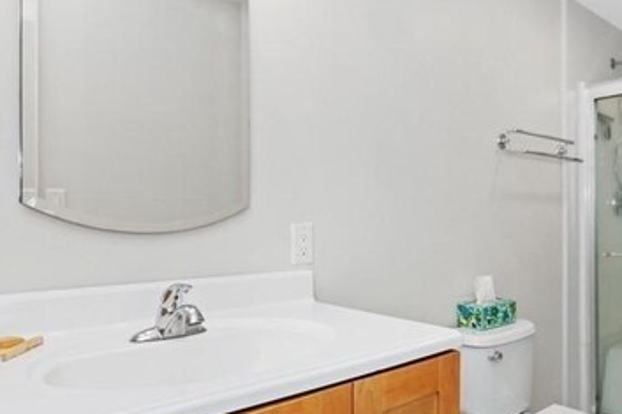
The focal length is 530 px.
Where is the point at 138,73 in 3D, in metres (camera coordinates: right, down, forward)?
(-0.40, -0.32, 1.30)

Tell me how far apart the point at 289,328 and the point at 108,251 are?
44 centimetres

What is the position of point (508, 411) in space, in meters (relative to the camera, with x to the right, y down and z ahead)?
(0.70, 0.72, 1.78)

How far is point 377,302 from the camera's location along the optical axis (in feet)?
5.48

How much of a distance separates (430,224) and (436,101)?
0.45 meters

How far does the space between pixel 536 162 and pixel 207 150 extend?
1.58 metres

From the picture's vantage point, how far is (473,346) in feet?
5.61

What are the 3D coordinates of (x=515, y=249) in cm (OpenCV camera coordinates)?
(88, 18, 216)

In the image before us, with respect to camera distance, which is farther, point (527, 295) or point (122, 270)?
point (527, 295)

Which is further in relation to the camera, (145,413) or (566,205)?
(566,205)

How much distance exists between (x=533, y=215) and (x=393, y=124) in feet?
3.05

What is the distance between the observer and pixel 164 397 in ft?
2.41

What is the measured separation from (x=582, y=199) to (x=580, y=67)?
2.19ft

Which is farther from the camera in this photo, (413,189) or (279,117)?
(413,189)

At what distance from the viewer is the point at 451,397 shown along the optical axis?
105 cm

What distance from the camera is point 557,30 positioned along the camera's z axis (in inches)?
94.9

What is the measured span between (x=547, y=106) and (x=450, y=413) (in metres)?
1.77

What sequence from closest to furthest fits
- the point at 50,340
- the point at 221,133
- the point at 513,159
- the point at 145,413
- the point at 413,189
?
the point at 145,413
the point at 50,340
the point at 221,133
the point at 413,189
the point at 513,159

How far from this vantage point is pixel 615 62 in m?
2.75

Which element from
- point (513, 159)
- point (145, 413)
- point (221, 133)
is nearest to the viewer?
point (145, 413)

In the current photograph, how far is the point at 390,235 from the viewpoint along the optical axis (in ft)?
5.64

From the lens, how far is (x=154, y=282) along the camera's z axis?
4.14ft

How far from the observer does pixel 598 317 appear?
8.00 feet
